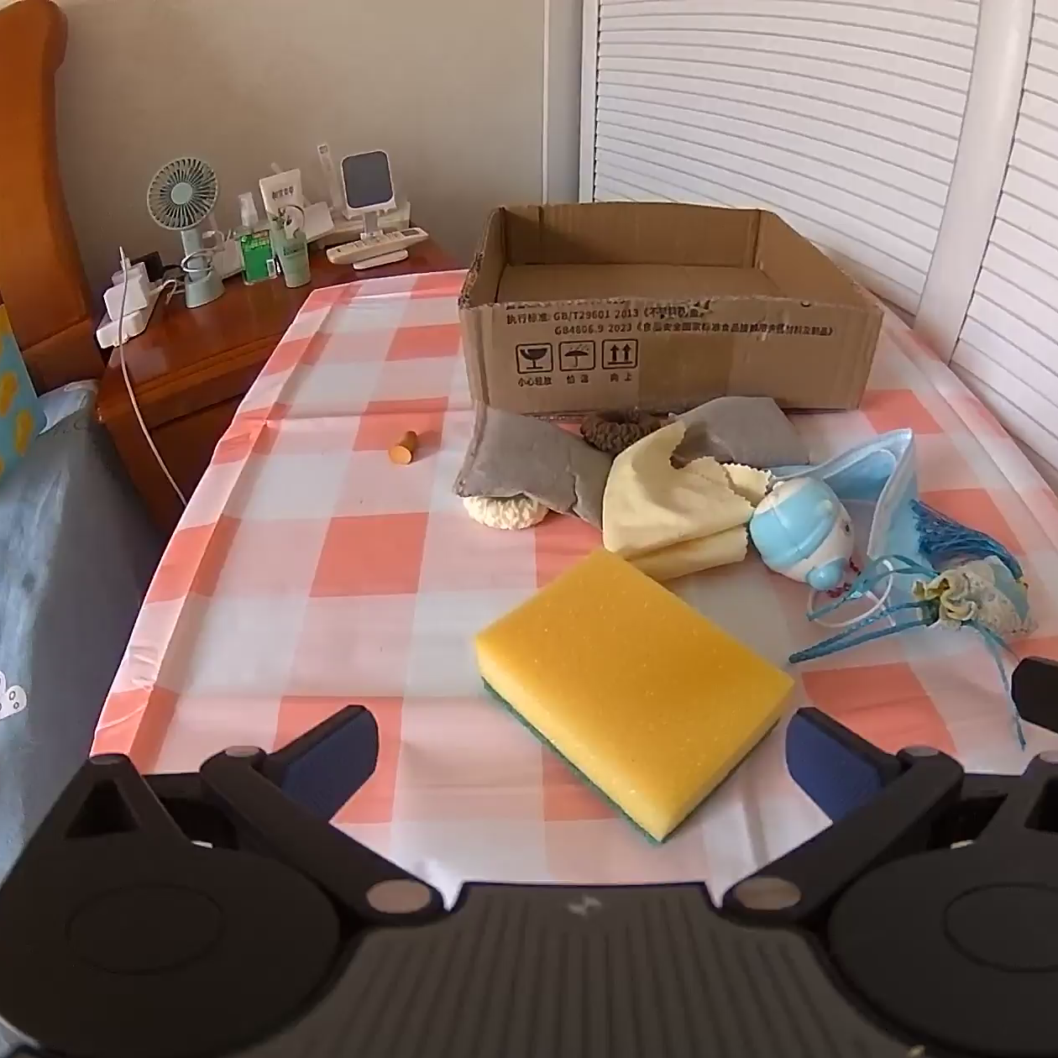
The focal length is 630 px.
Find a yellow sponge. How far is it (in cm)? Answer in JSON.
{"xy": [634, 688], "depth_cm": 20.9}
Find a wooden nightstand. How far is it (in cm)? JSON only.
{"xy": [196, 362], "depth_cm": 56.1}
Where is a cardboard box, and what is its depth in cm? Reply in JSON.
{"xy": [625, 305], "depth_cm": 31.7}
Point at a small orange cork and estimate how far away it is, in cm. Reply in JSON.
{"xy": [405, 445], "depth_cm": 34.2}
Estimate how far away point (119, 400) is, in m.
0.528
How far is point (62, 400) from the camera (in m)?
0.566
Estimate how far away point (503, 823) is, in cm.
20.6
